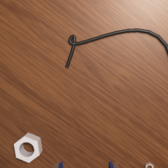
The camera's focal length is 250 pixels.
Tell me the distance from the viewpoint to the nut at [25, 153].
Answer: 41.4 centimeters.
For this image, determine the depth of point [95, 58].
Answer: 40.0 centimeters.
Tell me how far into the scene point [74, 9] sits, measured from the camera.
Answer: 39.4 centimeters.
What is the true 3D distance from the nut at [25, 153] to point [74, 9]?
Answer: 24.4 centimeters.
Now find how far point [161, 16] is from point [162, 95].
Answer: 12.3 centimeters.
